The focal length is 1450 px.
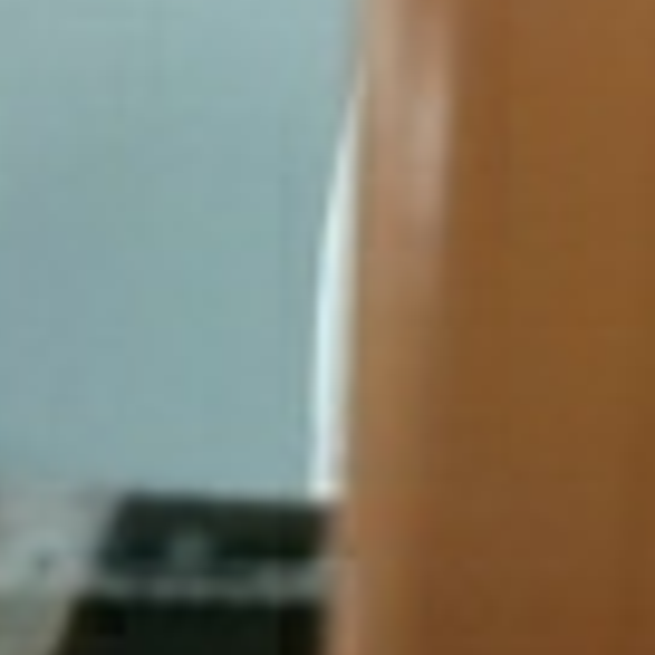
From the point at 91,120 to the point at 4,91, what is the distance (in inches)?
1.19

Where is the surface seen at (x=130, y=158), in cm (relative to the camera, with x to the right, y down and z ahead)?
(-3.2, -2.7, 24.5)

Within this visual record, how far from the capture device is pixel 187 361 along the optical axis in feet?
0.762

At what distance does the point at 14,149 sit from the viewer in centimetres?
27.3

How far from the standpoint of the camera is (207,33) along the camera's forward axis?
22.9cm

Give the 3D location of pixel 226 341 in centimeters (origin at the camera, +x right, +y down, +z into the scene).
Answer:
(-1.5, 0.2, 22.4)

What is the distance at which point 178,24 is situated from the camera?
23.4 cm

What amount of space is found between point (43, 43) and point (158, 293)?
5.6 cm

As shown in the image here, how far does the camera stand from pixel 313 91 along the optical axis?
0.210m

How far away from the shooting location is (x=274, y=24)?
0.217m

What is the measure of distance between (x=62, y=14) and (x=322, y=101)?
7.2cm

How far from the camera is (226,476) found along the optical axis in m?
0.225

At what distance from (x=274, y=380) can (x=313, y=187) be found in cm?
2.9

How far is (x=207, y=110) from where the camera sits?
0.749 ft

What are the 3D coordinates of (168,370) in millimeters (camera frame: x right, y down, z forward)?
(-25, 7, 236)

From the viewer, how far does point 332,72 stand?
0.207 metres
